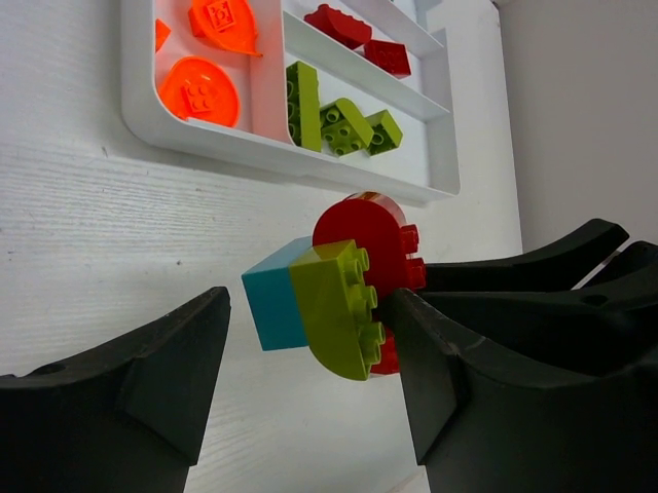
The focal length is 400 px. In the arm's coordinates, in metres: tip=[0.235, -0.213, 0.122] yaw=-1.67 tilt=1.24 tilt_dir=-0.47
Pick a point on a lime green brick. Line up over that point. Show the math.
Lime green brick: pixel (336, 303)
Spot straight below the gripper: (315, 295)
Offset right in the picture: about 0.001 m
Offset up in the picture: about -0.004 m
Picture right, in the arm's axes = (cos(yaw), sin(yaw)) = (cos(-1.67), sin(-1.67)) = (-0.099, -0.995)
Picture up, in the arm's axes = (-sin(yaw), cos(yaw)) = (0.995, -0.099)
Move = offset right * picture right + offset up * picture up = 0.001 * (-0.099, -0.995) + (-0.004) * (0.995, -0.099) = (-0.004, -0.001) m
Target = tip + move = (0.235, -0.213) + (-0.004, -0.001) = (0.231, -0.214) m
Length of the move = sqrt((-0.004)^2 + (-0.001)^2) = 0.004 m
Lined up before moving (within 0.02 m)? 0.004 < 0.02, so yes
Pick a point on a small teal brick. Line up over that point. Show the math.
Small teal brick: pixel (265, 281)
Spot straight below the gripper: (315, 295)
Offset right in the picture: about -0.015 m
Offset up in the picture: about 0.005 m
Picture right, in the arm's axes = (cos(yaw), sin(yaw)) = (cos(-1.67), sin(-1.67)) = (-0.099, -0.995)
Picture up, in the arm's axes = (-sin(yaw), cos(yaw)) = (0.995, -0.099)
Move = offset right * picture right + offset up * picture up = -0.015 * (-0.099, -0.995) + 0.005 * (0.995, -0.099) = (0.006, 0.014) m
Target = tip + move = (0.235, -0.213) + (0.006, 0.014) = (0.241, -0.199) m
Length of the move = sqrt(0.006^2 + 0.014^2) = 0.015 m
Lined up before moving (within 0.02 m)? 0.015 < 0.02, so yes
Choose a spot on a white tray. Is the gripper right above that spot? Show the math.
White tray: pixel (412, 172)
Spot straight below the gripper: (315, 295)
Offset right in the picture: about 0.265 m
Offset up in the picture: about 0.159 m
Picture right, in the arm's axes = (cos(yaw), sin(yaw)) = (cos(-1.67), sin(-1.67)) = (-0.099, -0.995)
Picture up, in the arm's axes = (-sin(yaw), cos(yaw)) = (0.995, -0.099)
Move = offset right * picture right + offset up * picture up = 0.265 * (-0.099, -0.995) + 0.159 * (0.995, -0.099) = (0.132, -0.279) m
Target = tip + move = (0.235, -0.213) + (0.132, -0.279) = (0.367, -0.492) m
Length of the move = sqrt(0.132^2 + (-0.279)^2) = 0.309 m
Lined up (within 0.02 m)? 0.309 >= 0.02, so no
